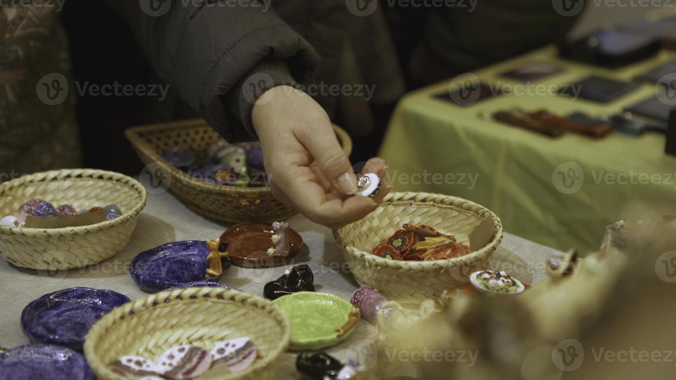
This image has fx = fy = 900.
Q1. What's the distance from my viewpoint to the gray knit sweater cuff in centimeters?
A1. 104.2 centimetres

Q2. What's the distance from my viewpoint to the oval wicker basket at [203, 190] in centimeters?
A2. 110.0 centimetres

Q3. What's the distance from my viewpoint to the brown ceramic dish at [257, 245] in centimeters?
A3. 107.3 centimetres

